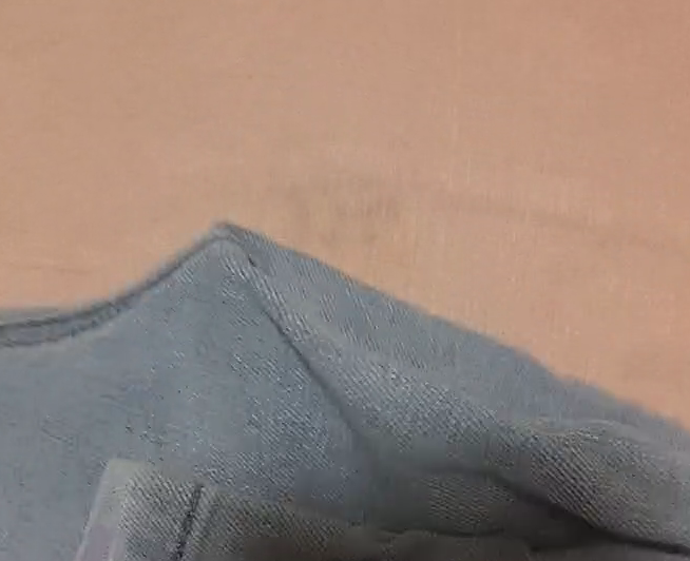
From the lens, the folded leg cloth at x=490, y=496 is about 10.9 centimetres away.
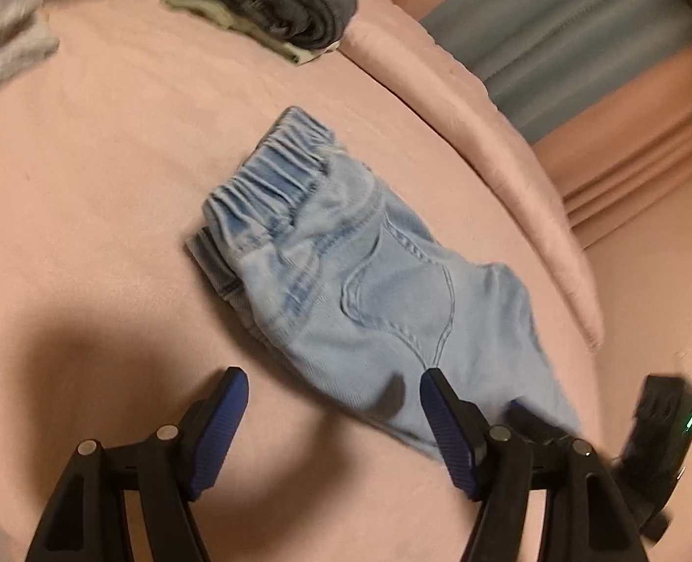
From the lens, the surface at x=413, y=143 is about 41.2 centimetres away.
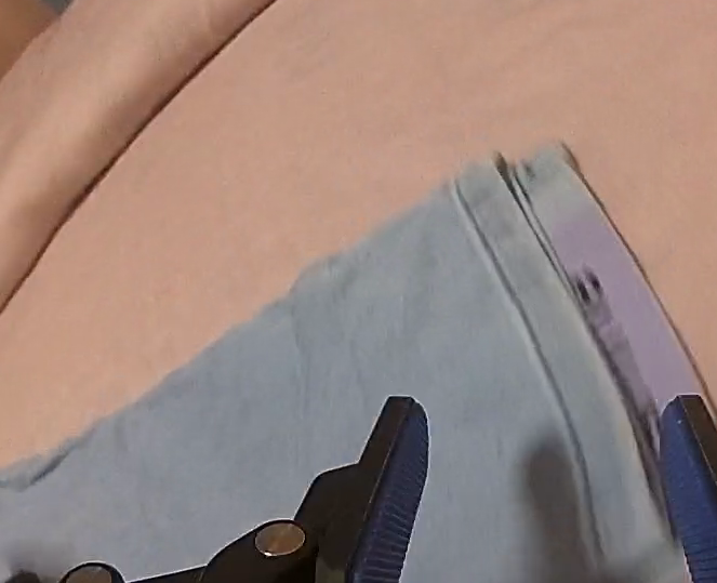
From the lens, the surface at x=632, y=262 is about 15.0 centimetres away.
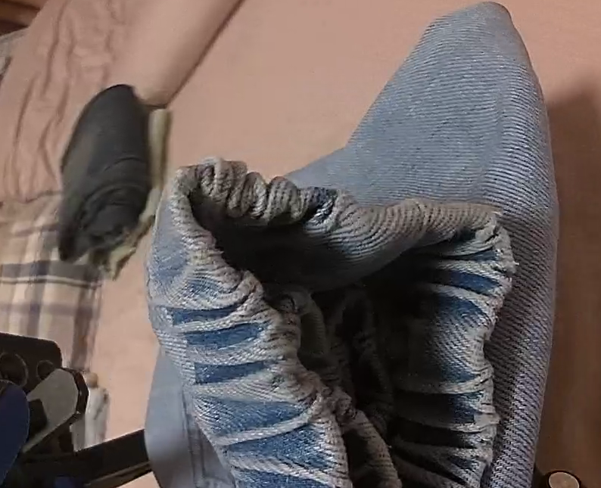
From the lens, the dark folded garment at x=106, y=162 is about 55.0 centimetres away.
